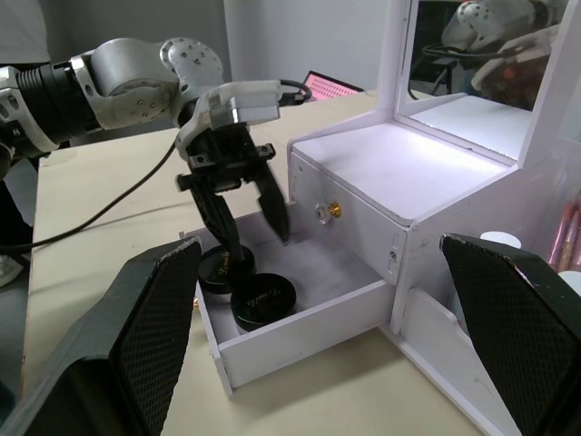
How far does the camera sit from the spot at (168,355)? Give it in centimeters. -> 7.6cm.
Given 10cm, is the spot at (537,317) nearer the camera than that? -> Yes.
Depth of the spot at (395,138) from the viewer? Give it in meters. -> 0.349m.
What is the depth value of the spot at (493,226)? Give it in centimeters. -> 27.8cm.
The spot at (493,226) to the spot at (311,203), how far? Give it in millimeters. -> 150mm.
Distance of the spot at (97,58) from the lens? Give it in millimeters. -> 266mm.
